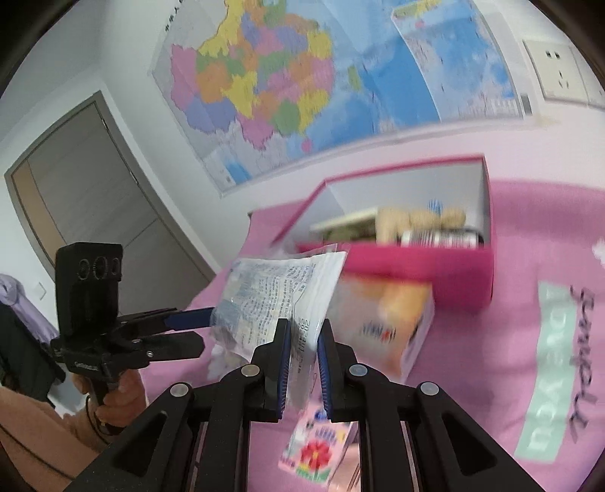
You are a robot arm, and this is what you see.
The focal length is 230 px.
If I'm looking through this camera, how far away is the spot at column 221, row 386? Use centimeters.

That's 6.5 cm.

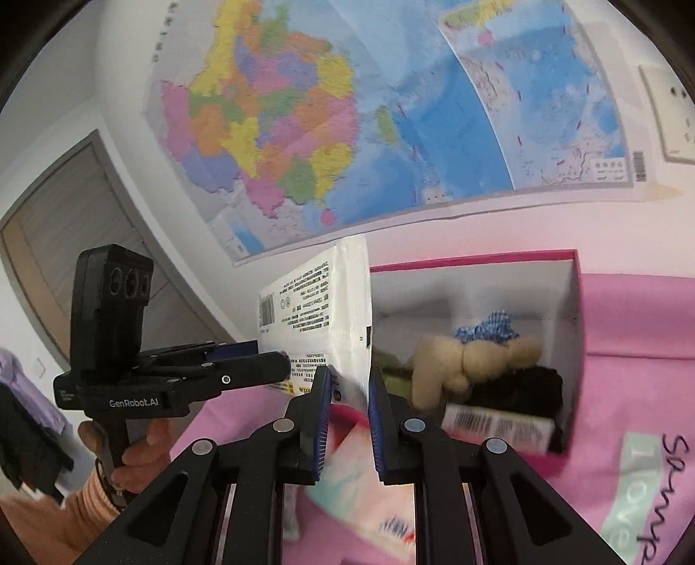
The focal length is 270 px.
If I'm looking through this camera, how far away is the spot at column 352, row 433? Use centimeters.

That's 22.6 cm.

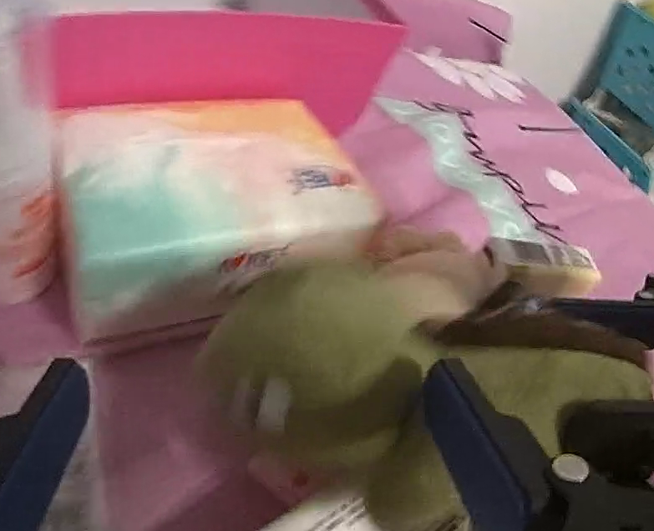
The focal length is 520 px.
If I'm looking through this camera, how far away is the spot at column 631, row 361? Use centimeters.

That's 12.5 cm.

